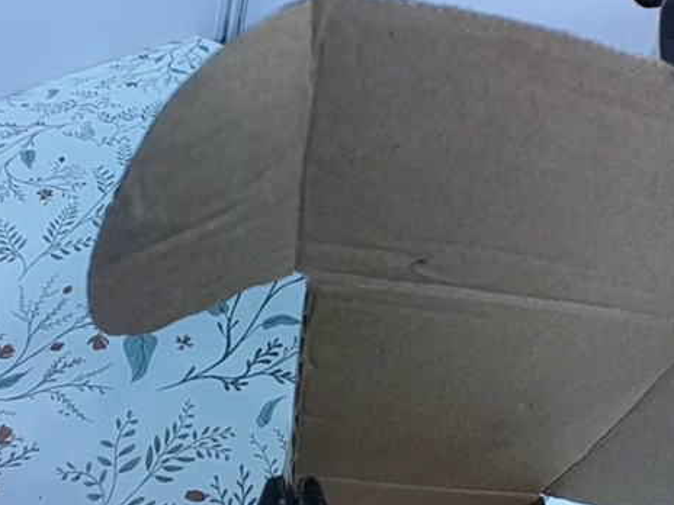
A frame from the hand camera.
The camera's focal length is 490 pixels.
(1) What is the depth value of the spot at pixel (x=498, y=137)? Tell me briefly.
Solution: Seen from the camera, the spot at pixel (x=498, y=137) lies at a depth of 68 mm.
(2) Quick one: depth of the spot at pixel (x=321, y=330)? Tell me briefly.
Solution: Looking through the camera, the spot at pixel (x=321, y=330) is about 103 mm away.
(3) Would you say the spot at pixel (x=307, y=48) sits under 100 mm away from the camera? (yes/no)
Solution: yes
